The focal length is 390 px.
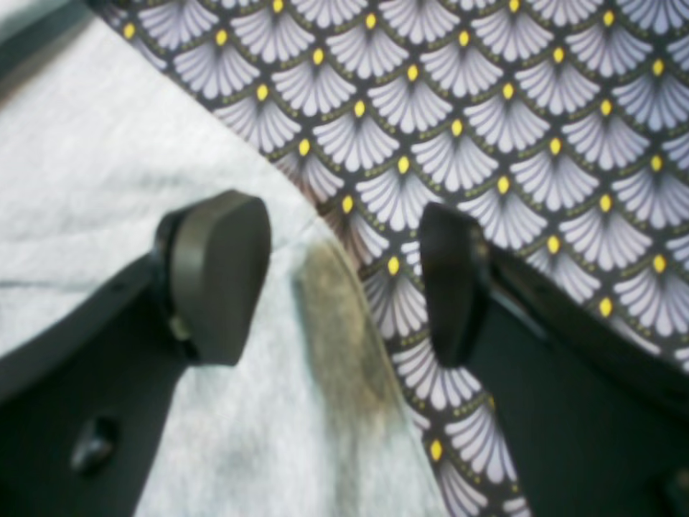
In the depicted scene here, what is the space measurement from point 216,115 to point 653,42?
0.18 m

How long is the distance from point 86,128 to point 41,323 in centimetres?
7.5

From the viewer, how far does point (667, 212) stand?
151mm

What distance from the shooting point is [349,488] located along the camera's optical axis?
12.9cm

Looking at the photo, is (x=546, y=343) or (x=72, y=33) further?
(x=72, y=33)

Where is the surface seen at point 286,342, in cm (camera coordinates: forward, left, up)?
(13.7, 2.1, -2.9)

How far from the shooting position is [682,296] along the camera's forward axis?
145 millimetres

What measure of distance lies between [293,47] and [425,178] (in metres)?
0.08

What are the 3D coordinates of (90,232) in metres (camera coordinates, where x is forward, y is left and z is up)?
(0.142, 0.093, 0.010)

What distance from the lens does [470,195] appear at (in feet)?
0.50

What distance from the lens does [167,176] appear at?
146 mm

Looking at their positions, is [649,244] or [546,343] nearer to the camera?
[546,343]

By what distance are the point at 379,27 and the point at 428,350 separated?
0.431ft

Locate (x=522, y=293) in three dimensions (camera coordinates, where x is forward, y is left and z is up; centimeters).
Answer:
(7.5, -3.3, -0.7)

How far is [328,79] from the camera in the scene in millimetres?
159

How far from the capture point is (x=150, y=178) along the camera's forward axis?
0.15 metres

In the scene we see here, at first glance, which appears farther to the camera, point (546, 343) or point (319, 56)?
point (319, 56)

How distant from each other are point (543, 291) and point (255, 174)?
0.11 meters

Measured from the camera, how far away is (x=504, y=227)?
0.15m

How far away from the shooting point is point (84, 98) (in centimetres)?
15.2

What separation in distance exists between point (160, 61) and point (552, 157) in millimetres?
160
